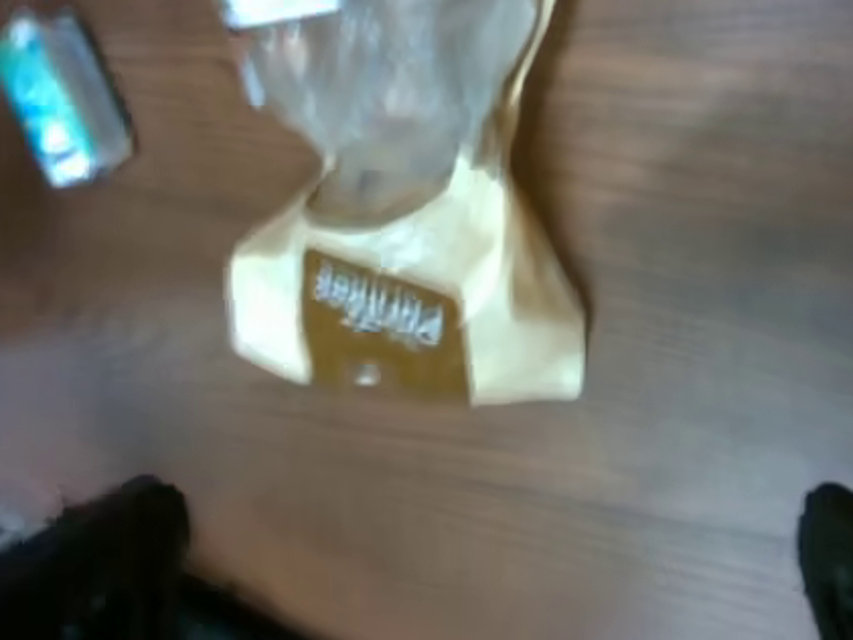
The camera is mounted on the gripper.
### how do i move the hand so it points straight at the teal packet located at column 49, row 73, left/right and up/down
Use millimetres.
Left 220 millimeters, up 28 millimeters.

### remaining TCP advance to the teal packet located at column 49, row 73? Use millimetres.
About 250 millimeters.

